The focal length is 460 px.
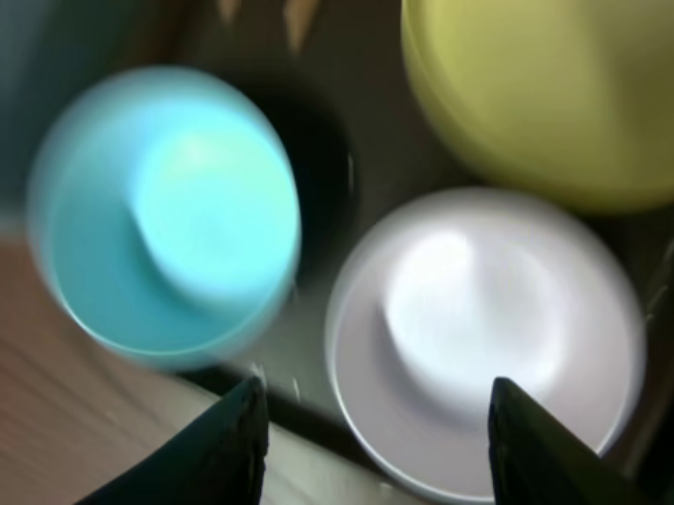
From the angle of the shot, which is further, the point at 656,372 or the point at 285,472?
the point at 285,472

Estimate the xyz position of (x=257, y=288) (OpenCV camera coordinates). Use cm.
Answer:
(-4.2, 1.9, 25.0)

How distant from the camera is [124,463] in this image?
0.27 m

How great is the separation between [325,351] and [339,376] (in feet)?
0.14

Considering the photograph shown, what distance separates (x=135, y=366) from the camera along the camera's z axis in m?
0.27

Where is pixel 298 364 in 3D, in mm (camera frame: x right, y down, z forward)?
(-20, 60, 248)

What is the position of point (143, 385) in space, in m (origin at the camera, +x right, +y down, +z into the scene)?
(-0.108, 0.075, 0.264)

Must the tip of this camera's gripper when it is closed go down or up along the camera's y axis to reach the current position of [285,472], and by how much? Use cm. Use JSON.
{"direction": "down", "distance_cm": 8.4}

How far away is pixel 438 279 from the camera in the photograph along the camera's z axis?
0.23 m

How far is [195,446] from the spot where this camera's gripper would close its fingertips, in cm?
3.7

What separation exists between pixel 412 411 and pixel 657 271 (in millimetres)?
143

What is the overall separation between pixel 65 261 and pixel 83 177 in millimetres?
41

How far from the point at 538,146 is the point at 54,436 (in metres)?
0.31

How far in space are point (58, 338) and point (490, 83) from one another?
0.923 feet

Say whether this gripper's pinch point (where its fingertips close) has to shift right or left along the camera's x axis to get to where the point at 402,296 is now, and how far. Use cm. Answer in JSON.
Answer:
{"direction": "right", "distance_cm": 2.7}

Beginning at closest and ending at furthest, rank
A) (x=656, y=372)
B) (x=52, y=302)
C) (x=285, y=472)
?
(x=656, y=372) < (x=285, y=472) < (x=52, y=302)

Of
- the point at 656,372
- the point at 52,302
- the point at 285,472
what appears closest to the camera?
the point at 656,372

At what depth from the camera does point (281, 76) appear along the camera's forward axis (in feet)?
0.83

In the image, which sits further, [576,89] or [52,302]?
[52,302]

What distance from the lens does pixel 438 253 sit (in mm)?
232

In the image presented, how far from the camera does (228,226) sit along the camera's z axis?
25.4 centimetres

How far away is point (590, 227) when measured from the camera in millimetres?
223

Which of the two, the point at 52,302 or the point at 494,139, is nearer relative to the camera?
the point at 494,139

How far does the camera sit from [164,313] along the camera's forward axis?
25.1cm

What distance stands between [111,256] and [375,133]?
0.15 meters

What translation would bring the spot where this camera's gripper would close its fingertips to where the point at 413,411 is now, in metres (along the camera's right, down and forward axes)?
(0.032, 0.046, 0.133)

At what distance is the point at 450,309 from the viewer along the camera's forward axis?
9.04 inches
